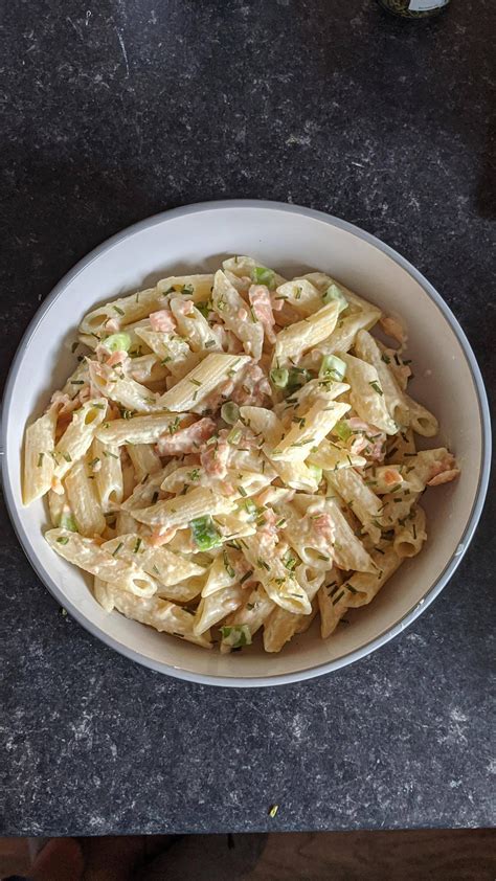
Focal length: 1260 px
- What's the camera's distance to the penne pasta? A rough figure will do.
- The penne pasta sits about 53 centimeters away.
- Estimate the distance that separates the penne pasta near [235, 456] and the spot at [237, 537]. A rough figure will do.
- 3 centimeters
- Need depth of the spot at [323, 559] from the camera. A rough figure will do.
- Looks like 54 centimeters.
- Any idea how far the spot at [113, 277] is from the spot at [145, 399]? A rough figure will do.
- Roughly 6 centimeters in a straight line.
